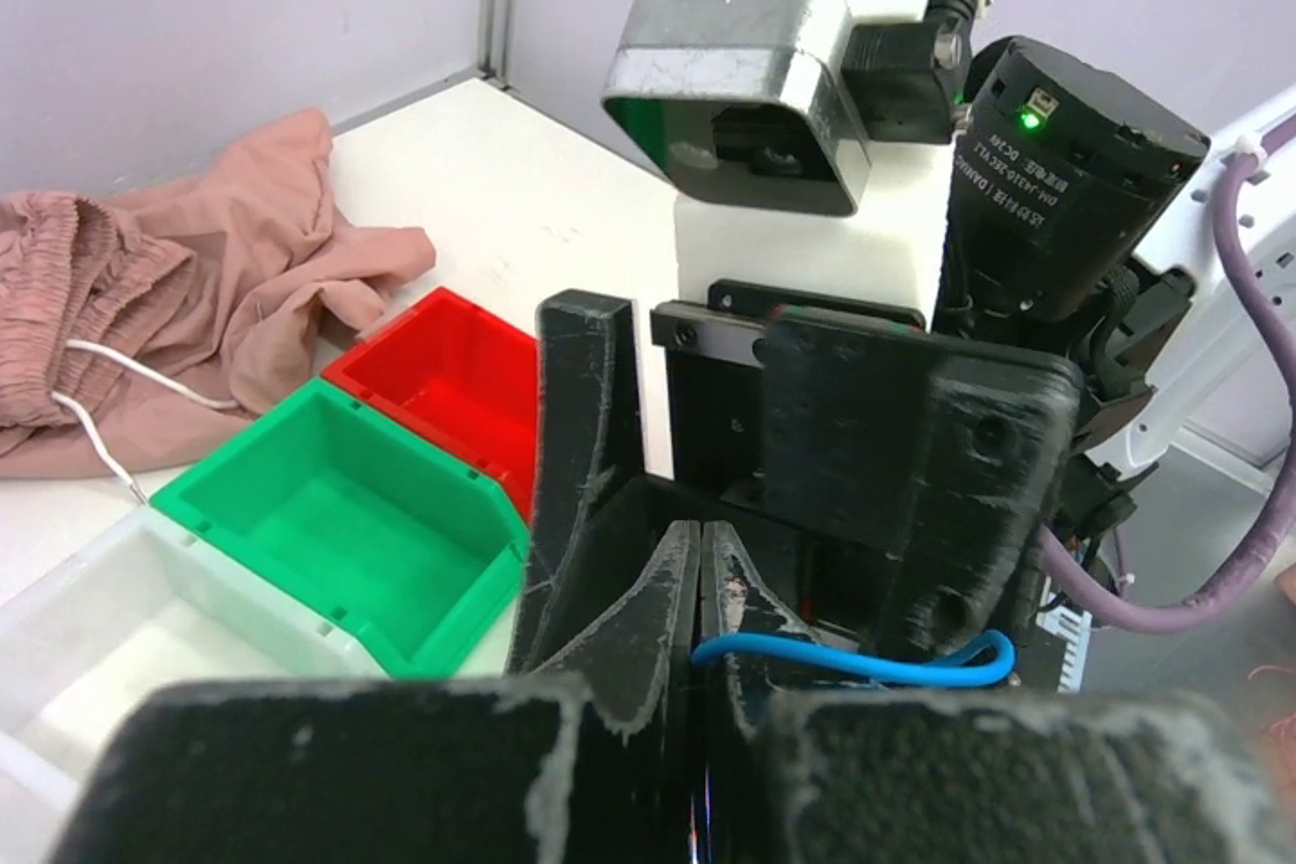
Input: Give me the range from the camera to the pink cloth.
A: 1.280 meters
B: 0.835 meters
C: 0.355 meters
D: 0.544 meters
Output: D
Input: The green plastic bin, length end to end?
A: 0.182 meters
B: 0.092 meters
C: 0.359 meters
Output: A
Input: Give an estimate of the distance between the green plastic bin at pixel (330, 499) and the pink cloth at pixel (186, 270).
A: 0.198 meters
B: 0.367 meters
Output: A
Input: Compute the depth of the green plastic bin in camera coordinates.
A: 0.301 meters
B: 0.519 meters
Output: B
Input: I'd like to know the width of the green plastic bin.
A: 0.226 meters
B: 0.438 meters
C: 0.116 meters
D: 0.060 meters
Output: C
